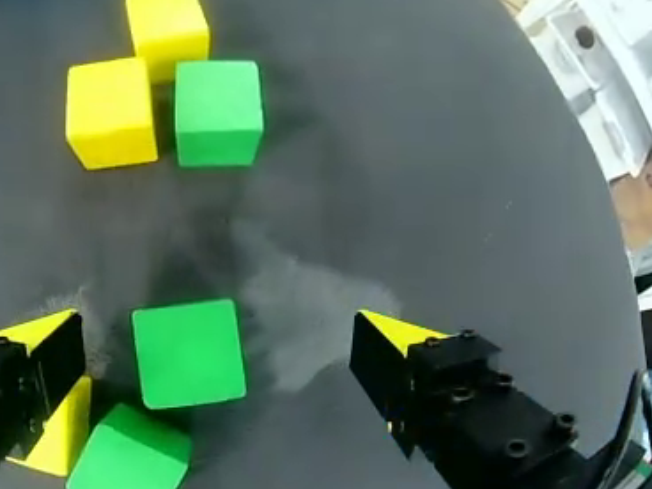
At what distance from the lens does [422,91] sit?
0.174m

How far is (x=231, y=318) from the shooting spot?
101 mm

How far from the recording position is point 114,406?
4.38 inches

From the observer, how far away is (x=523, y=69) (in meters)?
0.206

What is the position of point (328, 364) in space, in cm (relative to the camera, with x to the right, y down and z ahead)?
(0.3, 4.5, 13.7)

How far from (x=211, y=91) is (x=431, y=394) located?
0.111 m

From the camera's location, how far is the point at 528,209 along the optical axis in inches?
7.09

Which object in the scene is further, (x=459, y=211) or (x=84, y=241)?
(x=459, y=211)

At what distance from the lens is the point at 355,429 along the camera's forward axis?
0.135 meters

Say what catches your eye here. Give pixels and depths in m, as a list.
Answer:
- green cube [188, 351]: 0.095 m

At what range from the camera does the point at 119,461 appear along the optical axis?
82mm

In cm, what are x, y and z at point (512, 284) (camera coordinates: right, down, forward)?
(9.3, 2.2, 16.8)

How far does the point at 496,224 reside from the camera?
17.1 centimetres

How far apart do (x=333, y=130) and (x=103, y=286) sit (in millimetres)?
112

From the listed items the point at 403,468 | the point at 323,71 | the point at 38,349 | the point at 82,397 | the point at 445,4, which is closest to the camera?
the point at 38,349

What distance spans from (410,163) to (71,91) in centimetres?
14.1

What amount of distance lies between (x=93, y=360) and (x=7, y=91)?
0.425 ft

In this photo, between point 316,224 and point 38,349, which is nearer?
point 38,349
